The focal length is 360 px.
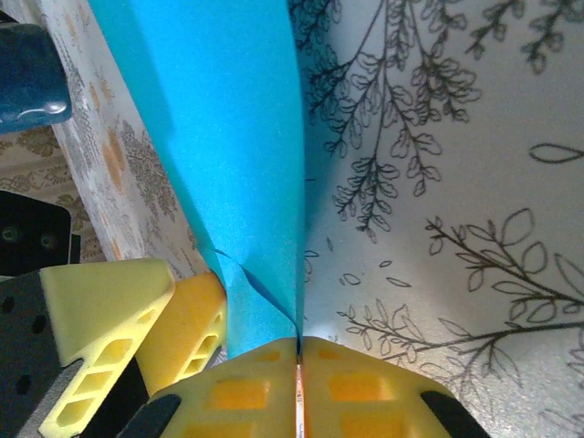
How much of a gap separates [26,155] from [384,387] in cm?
74.1

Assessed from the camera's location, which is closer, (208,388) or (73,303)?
(208,388)

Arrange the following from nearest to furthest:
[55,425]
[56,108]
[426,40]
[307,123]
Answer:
[426,40] < [307,123] < [55,425] < [56,108]

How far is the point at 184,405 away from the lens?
0.198 feet

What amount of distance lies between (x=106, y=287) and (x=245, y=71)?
3.27 inches

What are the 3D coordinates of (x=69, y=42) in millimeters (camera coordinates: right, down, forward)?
(-158, -124, 247)

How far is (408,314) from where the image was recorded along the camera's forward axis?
0.242 feet

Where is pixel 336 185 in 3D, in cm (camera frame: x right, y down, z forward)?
(0.9, -0.7, 7.8)

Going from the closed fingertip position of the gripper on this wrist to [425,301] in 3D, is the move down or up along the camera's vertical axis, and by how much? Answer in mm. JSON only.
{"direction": "up", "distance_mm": 20}

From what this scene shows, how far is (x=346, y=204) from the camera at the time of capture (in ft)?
0.255

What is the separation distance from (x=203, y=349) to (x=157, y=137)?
3.79 inches

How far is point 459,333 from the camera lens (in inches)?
2.55

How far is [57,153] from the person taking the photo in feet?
2.082

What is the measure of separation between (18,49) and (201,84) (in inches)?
11.23

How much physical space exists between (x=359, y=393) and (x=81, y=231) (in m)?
0.677

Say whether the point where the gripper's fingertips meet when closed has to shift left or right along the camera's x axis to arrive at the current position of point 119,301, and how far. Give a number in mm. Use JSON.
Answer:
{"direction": "left", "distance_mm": 58}

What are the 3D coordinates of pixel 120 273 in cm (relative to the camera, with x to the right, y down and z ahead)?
(-6.0, 1.9, 12.2)

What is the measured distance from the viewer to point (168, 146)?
13.5 cm

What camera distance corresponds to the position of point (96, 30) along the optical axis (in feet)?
0.609

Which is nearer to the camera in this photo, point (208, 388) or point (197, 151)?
point (208, 388)

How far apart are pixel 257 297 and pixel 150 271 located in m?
0.039

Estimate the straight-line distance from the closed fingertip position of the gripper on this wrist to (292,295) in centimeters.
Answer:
1.9

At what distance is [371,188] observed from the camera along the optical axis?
0.070 metres

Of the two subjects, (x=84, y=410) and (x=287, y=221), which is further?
(x=84, y=410)

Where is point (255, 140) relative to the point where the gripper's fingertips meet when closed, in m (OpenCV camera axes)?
(-0.011, -0.056, 0.000)

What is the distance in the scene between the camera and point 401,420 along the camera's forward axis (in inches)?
2.26

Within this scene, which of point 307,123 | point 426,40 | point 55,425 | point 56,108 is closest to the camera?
point 426,40
